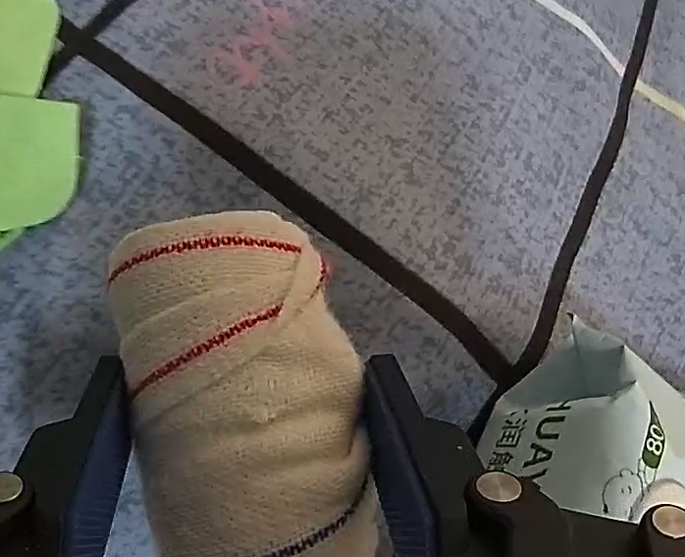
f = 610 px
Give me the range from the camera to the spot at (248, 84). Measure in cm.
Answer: 17.5 cm
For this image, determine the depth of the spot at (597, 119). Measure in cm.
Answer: 22.1 cm
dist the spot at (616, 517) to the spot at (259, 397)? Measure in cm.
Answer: 7.9 cm
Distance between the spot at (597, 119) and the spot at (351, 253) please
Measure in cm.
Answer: 12.6 cm
